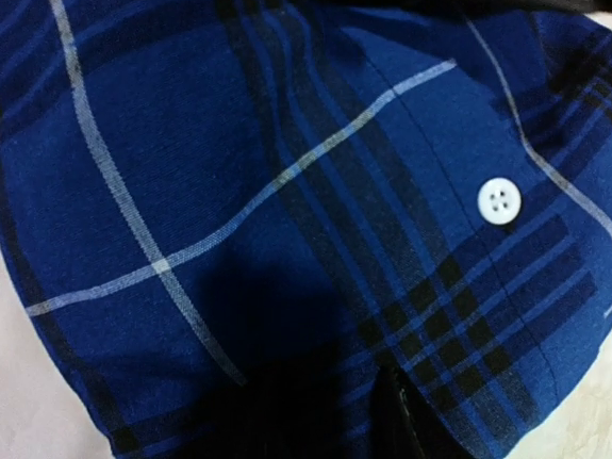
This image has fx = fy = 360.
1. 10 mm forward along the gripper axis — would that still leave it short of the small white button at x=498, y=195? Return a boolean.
True
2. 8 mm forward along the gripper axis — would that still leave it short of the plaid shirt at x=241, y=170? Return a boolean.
True
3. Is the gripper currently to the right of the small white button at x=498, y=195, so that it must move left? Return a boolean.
False
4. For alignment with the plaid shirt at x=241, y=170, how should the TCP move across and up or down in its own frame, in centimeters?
2.2 cm to the left; 5.7 cm up.
